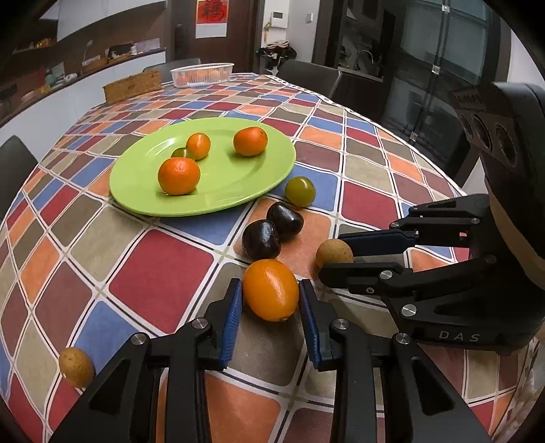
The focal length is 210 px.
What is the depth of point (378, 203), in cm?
21.1
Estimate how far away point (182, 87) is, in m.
0.605
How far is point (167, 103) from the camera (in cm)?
43.8
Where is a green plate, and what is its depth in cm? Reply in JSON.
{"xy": [218, 201], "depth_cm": 16.3}
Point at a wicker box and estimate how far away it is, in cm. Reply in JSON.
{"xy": [133, 85], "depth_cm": 54.7}
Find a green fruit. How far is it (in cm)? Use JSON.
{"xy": [299, 191], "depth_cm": 18.0}
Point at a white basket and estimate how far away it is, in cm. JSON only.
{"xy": [203, 73], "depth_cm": 56.9}
